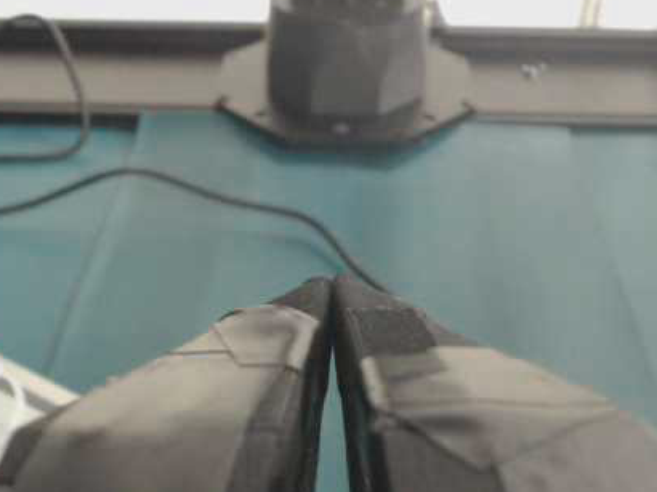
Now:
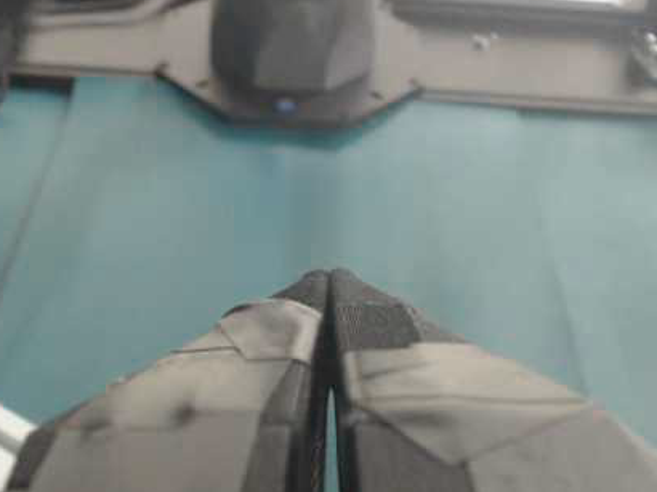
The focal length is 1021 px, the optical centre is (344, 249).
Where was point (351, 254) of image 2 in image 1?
[411, 259]
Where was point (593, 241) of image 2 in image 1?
[650, 241]
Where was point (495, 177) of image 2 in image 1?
[550, 187]
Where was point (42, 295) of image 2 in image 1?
[114, 302]
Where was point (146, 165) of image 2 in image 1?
[210, 188]
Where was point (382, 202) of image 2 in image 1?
[439, 213]
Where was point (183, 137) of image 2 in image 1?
[244, 162]
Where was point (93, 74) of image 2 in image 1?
[158, 110]
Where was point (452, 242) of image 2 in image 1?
[510, 246]
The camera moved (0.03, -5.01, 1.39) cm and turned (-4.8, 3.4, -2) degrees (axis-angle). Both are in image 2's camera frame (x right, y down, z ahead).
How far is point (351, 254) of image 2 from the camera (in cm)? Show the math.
In image 1: (411, 259)
Lens distortion: small
Without the rotation = (411, 259) rotated by (4.8, -3.4, 2) degrees = (351, 175)
Shift in y = 175 - 254 = -79 px
Pixels from centre = 175 - 249 = -74 px
Depth = (focal length * move down - pixels from centre * move ahead) / shift = (1021 * (-5.01) - (-74) * 1.39) / (-79) = (-5115.21 - (-102.86)) / (-79) = -5012.35 / (-79) = 63.4 cm
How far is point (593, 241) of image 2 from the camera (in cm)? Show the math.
In image 1: (650, 241)
Lens distortion: small
Without the rotation = (650, 241) rotated by (4.8, -3.4, 2) degrees = (588, 166)
Shift in y = 166 - 241 = -75 px
Pixels from centre = 166 - 249 = -83 px
Depth = (focal length * move down - pixels from centre * move ahead) / shift = (1021 * (-5.01) - (-83) * 1.39) / (-75) = (-5115.21 - (-115.37)) / (-75) = -4999.84 / (-75) = 66.7 cm
